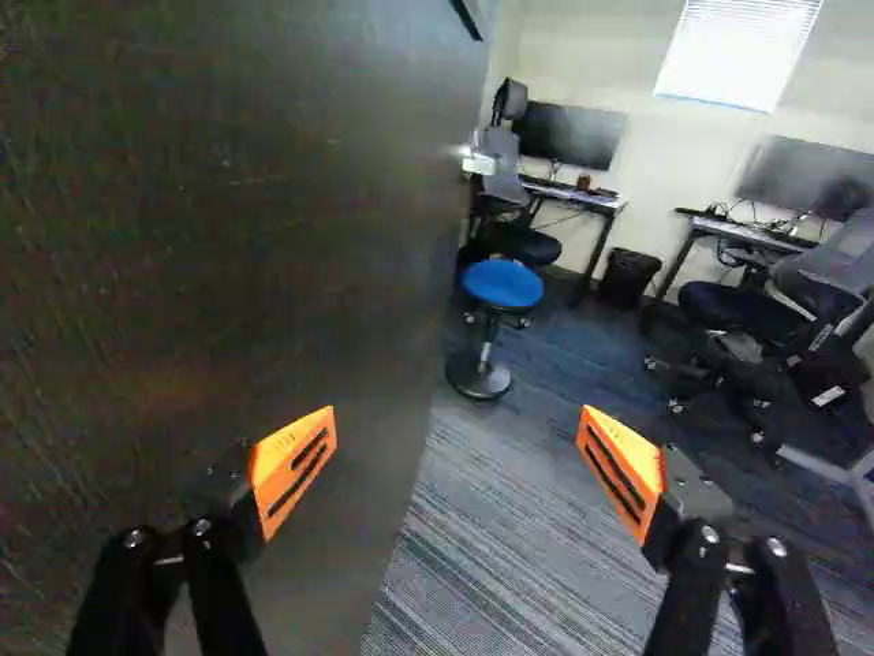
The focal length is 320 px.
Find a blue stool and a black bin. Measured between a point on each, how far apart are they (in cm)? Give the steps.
Blue stool: pixel (503, 284), depth ~ 124.2 cm
Black bin: pixel (628, 279), depth ~ 253.2 cm
Gap in the image plane ~ 122.9 cm
Depth gap = 253.2 - 124.2 = 129.0 cm
Total distance = sqrt(gap in the image plane**2 + depth gap**2) = sqrt(122.9**2 + 129.0**2) = 178.2 cm
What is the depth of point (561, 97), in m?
2.481
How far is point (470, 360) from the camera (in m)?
1.597
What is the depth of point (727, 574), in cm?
9.7
